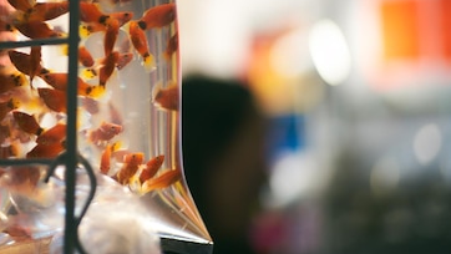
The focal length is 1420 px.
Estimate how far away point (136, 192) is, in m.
0.701
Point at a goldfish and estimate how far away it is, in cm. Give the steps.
Location: (140, 44)
Edge pixels: (131, 23), (151, 67)
Apparent size = √((151 − 131)² + (67 − 23)²) = 48 px
Real size ≈ 2.4 cm
Distance = focal length × real size / apparent size = 1420 × 2.4 / 48 = 71.0 cm
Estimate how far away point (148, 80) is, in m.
0.714
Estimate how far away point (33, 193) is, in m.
0.688
